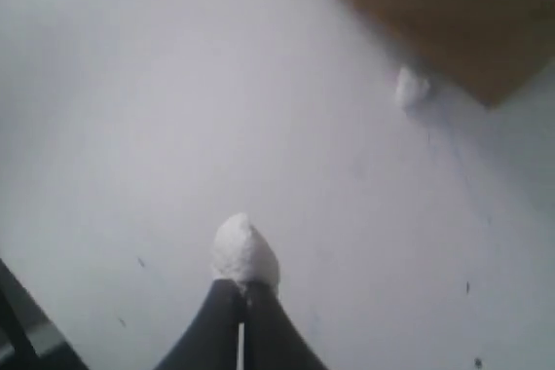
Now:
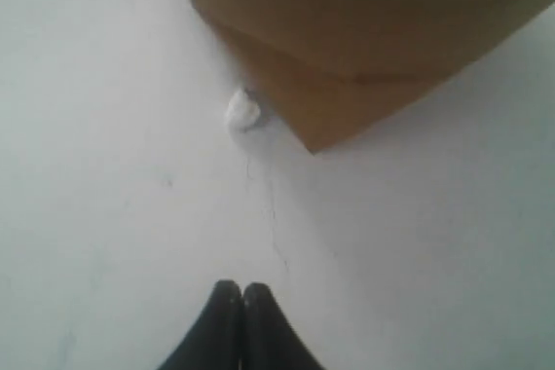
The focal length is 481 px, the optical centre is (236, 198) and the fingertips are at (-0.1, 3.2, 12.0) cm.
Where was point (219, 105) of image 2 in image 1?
[387, 87]
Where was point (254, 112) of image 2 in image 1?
[424, 86]
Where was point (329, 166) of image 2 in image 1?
[509, 117]
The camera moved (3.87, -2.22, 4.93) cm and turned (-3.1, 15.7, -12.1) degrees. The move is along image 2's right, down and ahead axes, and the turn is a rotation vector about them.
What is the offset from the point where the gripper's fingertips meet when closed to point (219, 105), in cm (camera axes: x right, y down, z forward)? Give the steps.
Match in image 1: (387, 87)
Lens distortion: small
Corrected for the turn = (387, 87) rotated by (3.1, -15.7, 12.1) degrees = (274, 85)
Shift in x = 274 - 219 = 55 px
Pixels from centre = 274 - 236 = 38 px
Depth = (focal length × move right - pixels from centre × move ahead) / shift = (481 × 3.87 - 38 × 4.93) / 55 = (1861.47 - 187.34) / 55 = 1674.13 / 55 = 30.4 cm
Right of the camera = (x - centre x) × depth / focal length = (219 - 236) × 30.4 / 481 = -1.1 cm
Down from the camera = (y - centre y) × depth / focal length = (105 - 198) × 30.4 / 481 = -5.9 cm
From the fingertips = (right, down, depth) - fingertips = (-1.1, -5.9, 30.4) - (-0.1, 3.2, 12.0) = (-1.0, -9.1, 18.4) cm
Would closing now pinch that exact spot? no
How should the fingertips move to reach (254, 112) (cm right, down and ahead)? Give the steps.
Match in image 1: (424, 86)
Lens distortion: small
Corrected for the turn = (424, 86) rotated by (3.1, -15.7, 12.1) degrees = (306, 93)
Shift in x = 306 - 254 = 52 px
Pixels from centre = 306 - 236 = 70 px
Depth = (focal length × move right - pixels from centre × move ahead) / shift = (481 × 3.87 - 70 × 4.93) / 52 = (1861.47 - 345.1) / 52 = 1516.37 / 52 = 29.2 cm
Right of the camera = (x - centre x) × depth / focal length = (254 - 236) × 29.2 / 481 = 1.1 cm
Down from the camera = (y - centre y) × depth / focal length = (112 - 198) × 29.2 / 481 = -5.2 cm
From the fingertips = (right, down, depth) - fingertips = (1.1, -5.2, 29.2) - (-0.1, 3.2, 12.0) = (1.2, -8.4, 17.2) cm
Would closing now pinch that exact spot? no
